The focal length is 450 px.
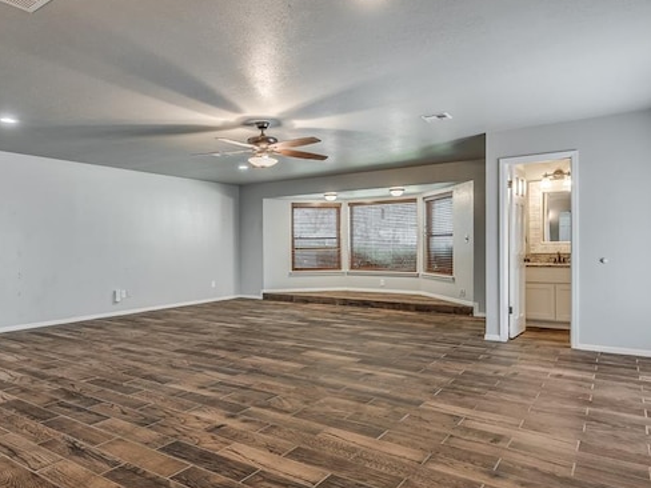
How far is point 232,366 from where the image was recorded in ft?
14.5

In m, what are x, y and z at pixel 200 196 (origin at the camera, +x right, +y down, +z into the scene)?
(-2.55, -0.96, 9.34)

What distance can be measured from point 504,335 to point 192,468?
4199mm

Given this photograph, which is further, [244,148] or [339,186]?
[339,186]

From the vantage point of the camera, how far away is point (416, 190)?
8.93m

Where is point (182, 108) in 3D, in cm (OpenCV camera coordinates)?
(-140, -132, 448)

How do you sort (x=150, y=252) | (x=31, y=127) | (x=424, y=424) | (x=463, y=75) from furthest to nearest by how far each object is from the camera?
(x=150, y=252)
(x=31, y=127)
(x=463, y=75)
(x=424, y=424)

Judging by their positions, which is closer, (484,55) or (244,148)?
(484,55)

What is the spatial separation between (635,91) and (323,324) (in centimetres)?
463

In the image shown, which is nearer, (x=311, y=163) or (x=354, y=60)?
(x=354, y=60)

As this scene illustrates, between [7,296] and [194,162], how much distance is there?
3.27 m

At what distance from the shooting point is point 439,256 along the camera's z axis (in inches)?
358

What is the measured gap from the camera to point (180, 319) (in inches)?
287

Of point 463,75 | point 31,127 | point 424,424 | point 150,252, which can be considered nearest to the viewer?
point 424,424

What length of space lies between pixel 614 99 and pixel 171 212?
721 centimetres

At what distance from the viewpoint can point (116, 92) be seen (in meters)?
4.01

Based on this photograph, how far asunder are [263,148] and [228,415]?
291cm

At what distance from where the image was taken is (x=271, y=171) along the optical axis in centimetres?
825

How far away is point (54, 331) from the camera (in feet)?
20.7

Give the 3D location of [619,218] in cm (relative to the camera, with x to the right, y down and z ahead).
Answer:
(309, -27, 479)

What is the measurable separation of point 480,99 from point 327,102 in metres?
1.42

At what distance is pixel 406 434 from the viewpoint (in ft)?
9.06

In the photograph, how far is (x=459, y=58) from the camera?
11.0 ft
